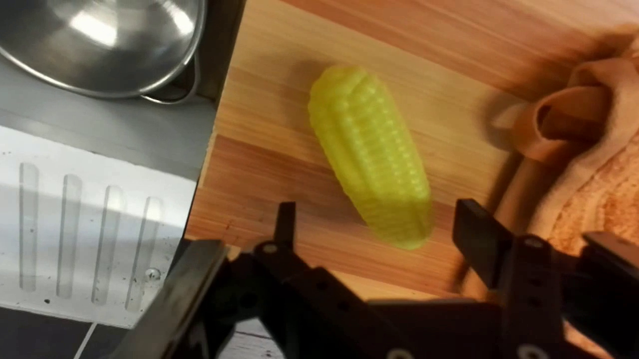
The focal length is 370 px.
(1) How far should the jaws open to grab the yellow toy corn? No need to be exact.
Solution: I'd put it at 32 mm.
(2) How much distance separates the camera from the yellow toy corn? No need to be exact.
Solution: Its depth is about 129 mm.
